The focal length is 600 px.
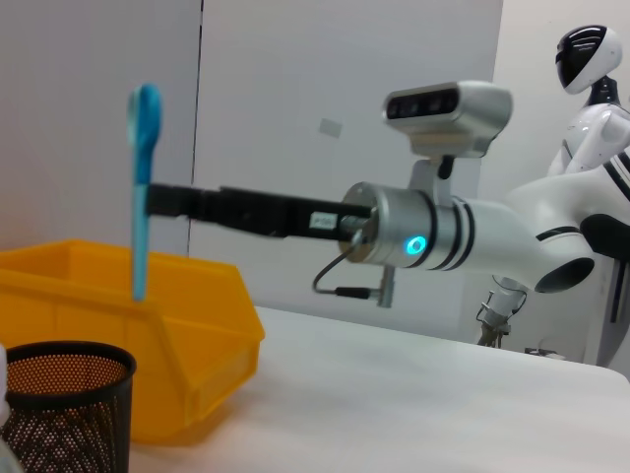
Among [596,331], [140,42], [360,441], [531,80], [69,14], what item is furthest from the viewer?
[531,80]

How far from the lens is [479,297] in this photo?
221.3 cm

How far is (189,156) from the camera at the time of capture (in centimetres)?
86.2

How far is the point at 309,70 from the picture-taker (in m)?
0.81

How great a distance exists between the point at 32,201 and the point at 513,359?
0.57 metres

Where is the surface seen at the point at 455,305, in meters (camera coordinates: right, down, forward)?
(0.196, 0.089, 0.805)

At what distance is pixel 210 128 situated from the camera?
856 millimetres

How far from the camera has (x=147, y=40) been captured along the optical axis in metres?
0.72

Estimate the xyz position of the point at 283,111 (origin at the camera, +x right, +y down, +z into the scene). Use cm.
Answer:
(-3.5, -17.6, 82.8)

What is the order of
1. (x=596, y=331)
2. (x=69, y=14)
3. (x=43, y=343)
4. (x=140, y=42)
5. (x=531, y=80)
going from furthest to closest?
(x=531, y=80) > (x=596, y=331) > (x=140, y=42) > (x=69, y=14) > (x=43, y=343)

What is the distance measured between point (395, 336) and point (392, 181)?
0.673 feet

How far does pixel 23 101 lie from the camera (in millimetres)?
550

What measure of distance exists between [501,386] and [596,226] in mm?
1349

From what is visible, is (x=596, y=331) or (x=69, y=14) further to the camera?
(x=596, y=331)

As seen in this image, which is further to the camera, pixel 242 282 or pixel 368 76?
pixel 368 76

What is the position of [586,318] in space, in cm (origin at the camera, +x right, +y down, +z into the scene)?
(107.2, 30.7, 233.8)

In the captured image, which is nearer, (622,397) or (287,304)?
(622,397)

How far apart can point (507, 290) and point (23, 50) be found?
1634mm

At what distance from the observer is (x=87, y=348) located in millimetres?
376

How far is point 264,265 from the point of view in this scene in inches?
33.94

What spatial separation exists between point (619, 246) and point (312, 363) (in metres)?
1.48

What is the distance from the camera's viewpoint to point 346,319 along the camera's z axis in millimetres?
841

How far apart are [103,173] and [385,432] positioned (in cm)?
41.0
